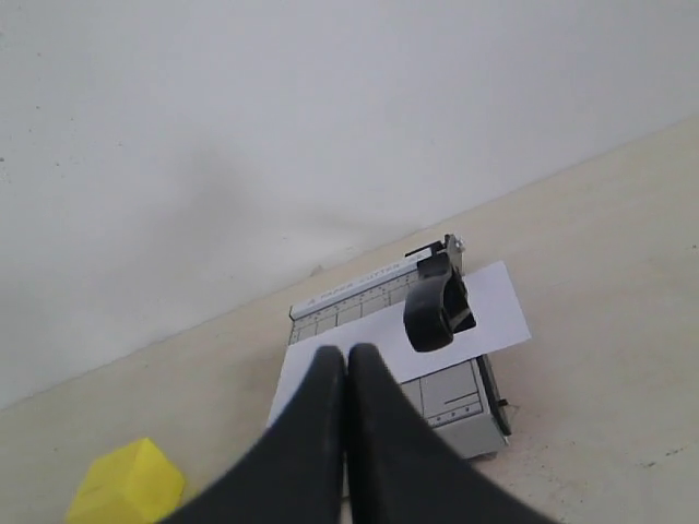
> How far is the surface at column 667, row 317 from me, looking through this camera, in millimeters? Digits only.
382
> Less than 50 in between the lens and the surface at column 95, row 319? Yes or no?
yes
